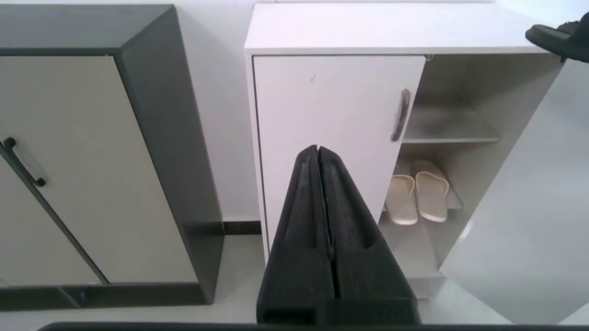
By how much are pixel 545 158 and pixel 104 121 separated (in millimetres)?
717

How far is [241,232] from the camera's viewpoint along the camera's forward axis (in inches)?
41.88

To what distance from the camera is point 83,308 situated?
0.880 metres

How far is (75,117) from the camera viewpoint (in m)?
0.454

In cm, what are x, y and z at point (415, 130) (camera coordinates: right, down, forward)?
(25.0, -7.9, 61.6)

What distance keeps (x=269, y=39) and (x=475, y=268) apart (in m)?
0.700

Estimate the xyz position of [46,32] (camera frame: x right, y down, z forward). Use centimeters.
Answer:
(-36.4, -20.2, 44.9)

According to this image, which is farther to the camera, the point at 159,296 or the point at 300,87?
the point at 159,296

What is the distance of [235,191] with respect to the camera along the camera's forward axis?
37.21 inches

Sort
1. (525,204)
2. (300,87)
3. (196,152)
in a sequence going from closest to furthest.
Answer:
(300,87)
(525,204)
(196,152)

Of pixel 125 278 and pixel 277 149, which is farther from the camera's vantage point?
pixel 125 278

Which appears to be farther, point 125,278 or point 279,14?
point 125,278

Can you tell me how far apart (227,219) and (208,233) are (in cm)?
18.4

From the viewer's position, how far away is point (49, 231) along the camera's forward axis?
0.637 meters

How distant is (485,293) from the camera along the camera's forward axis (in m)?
0.739

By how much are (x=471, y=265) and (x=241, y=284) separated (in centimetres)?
64.3

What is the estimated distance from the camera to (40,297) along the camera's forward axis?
851mm

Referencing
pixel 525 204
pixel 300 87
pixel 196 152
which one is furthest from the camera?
pixel 196 152

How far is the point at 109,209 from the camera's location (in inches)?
23.21

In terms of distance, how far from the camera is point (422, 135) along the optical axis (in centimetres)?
60.0

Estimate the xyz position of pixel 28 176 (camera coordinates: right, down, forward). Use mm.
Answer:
(-464, 13, 532)

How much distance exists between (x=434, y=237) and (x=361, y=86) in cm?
60.4

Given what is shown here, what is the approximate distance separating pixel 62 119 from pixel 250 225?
0.677m
